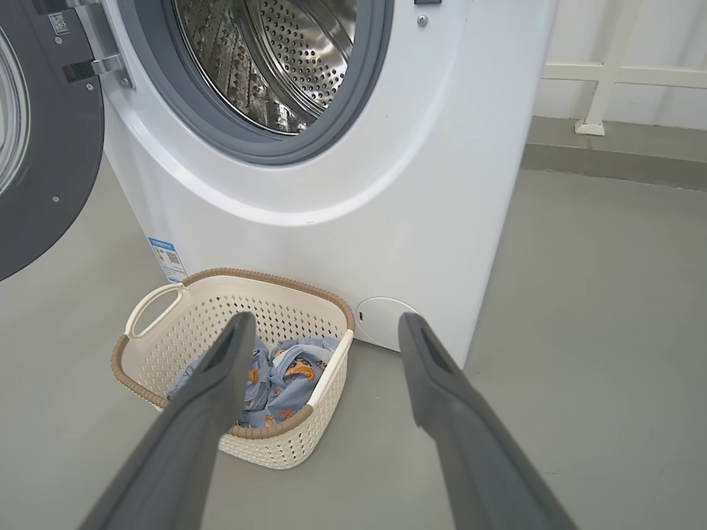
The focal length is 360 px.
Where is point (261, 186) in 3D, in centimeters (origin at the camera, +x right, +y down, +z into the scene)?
(-12.0, -10.2, 46.4)

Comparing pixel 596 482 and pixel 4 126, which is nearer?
pixel 4 126

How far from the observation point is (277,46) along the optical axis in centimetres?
57.8

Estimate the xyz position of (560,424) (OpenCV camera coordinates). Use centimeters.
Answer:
(25.2, 19.5, 46.8)

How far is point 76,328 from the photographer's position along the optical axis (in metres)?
0.620

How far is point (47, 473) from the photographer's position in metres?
0.424

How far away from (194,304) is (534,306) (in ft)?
1.770

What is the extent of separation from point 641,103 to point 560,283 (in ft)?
2.181

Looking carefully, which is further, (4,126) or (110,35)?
(110,35)

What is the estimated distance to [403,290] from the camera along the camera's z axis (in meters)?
0.452

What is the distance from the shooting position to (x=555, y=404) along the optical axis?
488 mm

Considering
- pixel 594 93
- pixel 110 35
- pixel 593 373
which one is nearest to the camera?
pixel 110 35

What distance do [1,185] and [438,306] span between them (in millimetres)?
514

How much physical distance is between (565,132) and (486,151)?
846 millimetres

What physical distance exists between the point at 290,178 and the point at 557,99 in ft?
2.961

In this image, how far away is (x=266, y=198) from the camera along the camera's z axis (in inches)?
18.53

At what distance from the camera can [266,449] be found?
35.3 centimetres

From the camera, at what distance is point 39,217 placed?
39.5 centimetres

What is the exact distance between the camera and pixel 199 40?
460 mm

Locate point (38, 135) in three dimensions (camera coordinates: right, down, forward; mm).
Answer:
(-350, -145, 361)

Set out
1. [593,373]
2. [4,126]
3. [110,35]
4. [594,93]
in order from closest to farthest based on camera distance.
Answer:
[4,126], [110,35], [593,373], [594,93]

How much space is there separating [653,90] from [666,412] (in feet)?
2.833
